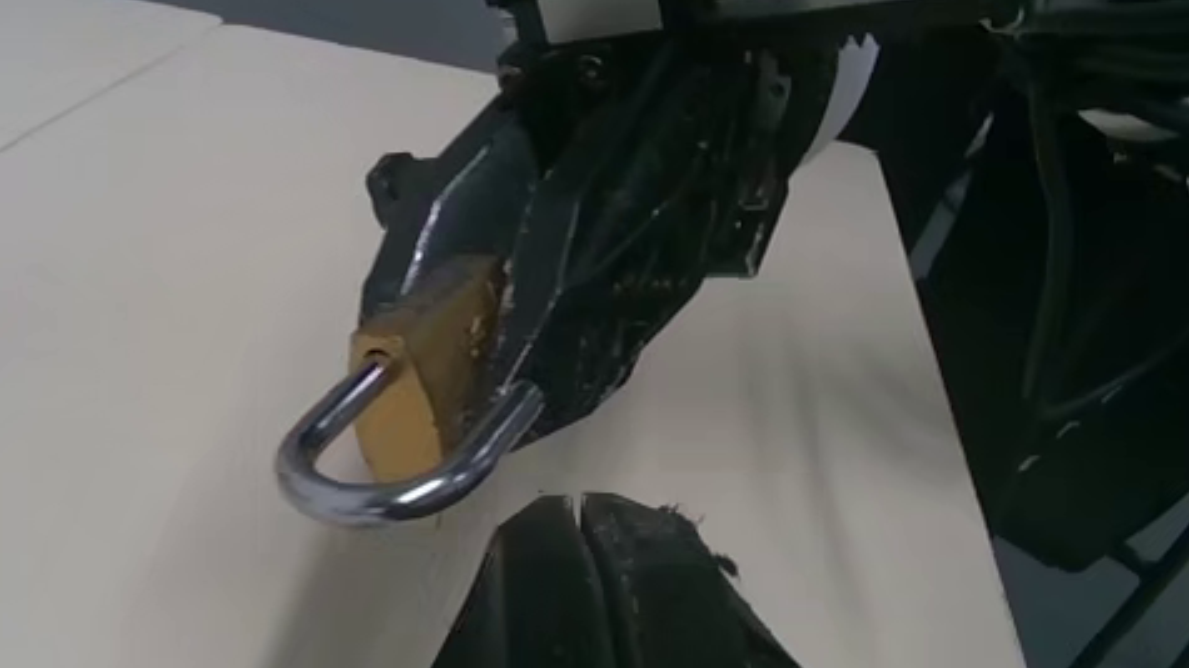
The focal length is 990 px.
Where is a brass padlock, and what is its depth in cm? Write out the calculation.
Pixel: (434, 334)
Opposite edges: (351, 347), (472, 379)
Apparent size = sqrt((472 - 351)**2 + (379 - 347)**2) = 125 px
Actual size ~ 1.3 cm
Depth = focal length * actual size / apparent size = 990 * 1.3 / 125 = 10.3 cm
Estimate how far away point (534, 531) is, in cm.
8.6
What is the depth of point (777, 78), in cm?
14.8
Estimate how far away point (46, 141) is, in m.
0.408
